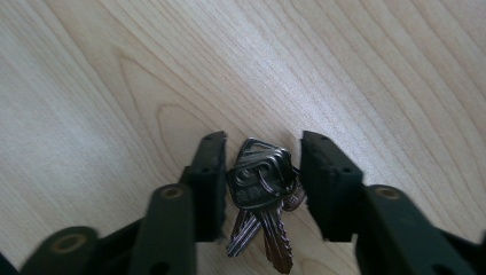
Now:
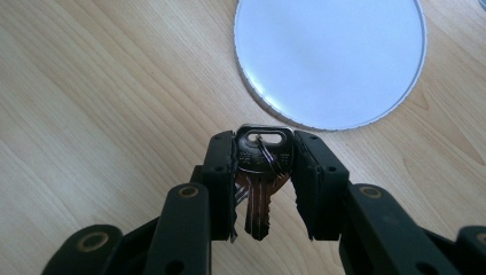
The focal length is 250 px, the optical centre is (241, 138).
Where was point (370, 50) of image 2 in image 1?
out of view
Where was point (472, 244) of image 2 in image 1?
on the gripper
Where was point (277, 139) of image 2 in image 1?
moved
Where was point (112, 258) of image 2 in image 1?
on the gripper
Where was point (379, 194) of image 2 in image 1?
on the gripper
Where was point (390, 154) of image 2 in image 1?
out of view
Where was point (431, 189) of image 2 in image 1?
out of view
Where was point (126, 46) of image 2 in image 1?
out of view
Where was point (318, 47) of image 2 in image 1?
out of view
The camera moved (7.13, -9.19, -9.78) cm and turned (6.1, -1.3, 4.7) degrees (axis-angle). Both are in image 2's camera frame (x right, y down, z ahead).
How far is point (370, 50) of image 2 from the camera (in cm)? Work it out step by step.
Same point in image 1: out of view, so can't triangulate
Estimated depth ≈ 21.7 cm
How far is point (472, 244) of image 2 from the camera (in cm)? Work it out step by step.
Same point in image 1: it moves with the camera, so can't triangulate
Estimated depth ≈ 5.5 cm
